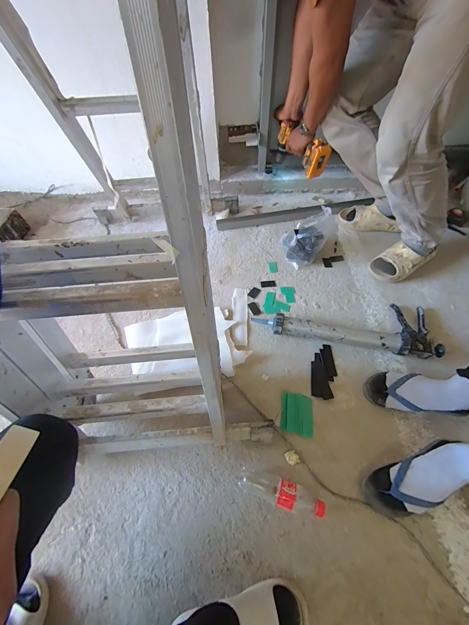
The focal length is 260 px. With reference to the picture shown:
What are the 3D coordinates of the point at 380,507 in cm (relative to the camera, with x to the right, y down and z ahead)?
(33.2, 44.4, 59.8)

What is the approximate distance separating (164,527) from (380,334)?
2.450 feet

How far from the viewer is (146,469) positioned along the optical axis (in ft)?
2.15

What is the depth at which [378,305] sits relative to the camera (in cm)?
89.2

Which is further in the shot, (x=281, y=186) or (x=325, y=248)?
(x=281, y=186)

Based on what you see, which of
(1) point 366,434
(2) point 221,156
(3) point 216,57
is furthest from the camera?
(2) point 221,156

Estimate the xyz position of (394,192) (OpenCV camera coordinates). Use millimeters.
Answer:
(449, -337, 741)

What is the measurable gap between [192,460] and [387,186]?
35.37 inches

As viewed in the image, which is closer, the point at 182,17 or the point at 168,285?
the point at 168,285

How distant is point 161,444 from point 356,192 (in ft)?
4.19

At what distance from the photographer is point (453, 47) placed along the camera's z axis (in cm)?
52.7

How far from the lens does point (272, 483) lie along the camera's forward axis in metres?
0.63

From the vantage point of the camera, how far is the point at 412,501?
576 mm

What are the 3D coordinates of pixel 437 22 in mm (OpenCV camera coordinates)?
(416, -593, 539)

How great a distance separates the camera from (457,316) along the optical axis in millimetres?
864

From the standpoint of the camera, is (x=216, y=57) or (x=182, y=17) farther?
(x=216, y=57)

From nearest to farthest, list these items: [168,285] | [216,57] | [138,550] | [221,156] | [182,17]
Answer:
[168,285] < [182,17] < [138,550] < [216,57] < [221,156]

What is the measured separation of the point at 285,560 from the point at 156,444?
37.4cm

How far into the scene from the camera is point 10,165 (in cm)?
122.1

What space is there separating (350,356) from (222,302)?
0.45 meters

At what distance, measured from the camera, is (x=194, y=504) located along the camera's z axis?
618 millimetres

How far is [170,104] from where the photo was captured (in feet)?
0.59

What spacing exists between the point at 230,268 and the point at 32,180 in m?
1.13
